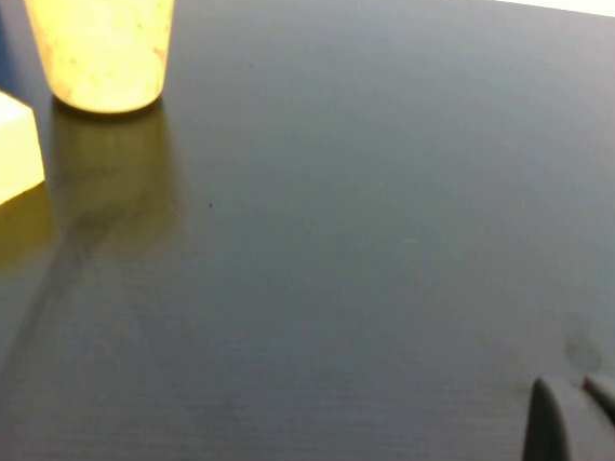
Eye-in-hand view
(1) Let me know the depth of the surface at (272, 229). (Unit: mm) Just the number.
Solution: 284
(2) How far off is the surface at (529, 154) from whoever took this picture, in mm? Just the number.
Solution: 370
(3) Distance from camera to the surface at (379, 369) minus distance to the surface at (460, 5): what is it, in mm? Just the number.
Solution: -315
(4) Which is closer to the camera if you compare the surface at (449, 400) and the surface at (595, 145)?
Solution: surface at (449, 400)
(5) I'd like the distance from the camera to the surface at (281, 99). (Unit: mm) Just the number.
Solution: 379
